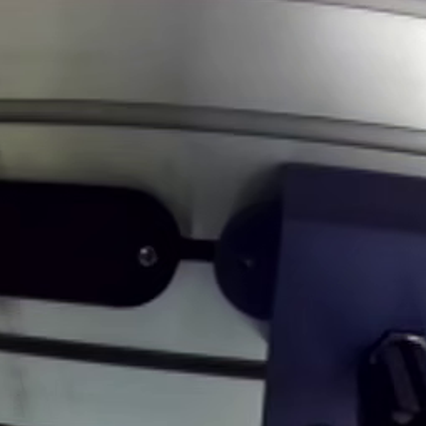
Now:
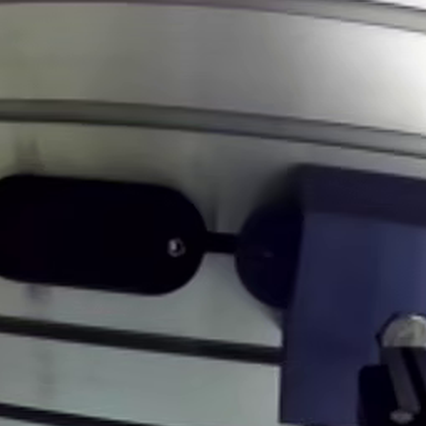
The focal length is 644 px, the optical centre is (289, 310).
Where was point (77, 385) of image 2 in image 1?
[51, 401]
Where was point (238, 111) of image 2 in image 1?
[212, 106]
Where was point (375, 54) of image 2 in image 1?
[362, 40]
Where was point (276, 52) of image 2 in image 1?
[253, 41]
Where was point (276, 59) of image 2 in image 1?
[253, 48]
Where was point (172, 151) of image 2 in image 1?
[143, 151]
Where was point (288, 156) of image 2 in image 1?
[271, 154]
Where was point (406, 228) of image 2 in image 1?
[396, 236]
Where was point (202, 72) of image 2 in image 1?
[173, 65]
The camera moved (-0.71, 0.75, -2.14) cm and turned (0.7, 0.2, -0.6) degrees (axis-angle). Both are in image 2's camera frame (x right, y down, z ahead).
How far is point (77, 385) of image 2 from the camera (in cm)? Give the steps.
In image 1: (51, 401)
Lens distortion: too large to triangulate
Estimated depth ≈ 29.3 cm
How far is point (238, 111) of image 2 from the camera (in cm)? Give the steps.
In image 1: (212, 106)
Lens distortion: too large to triangulate
Estimated depth ≈ 23.8 cm
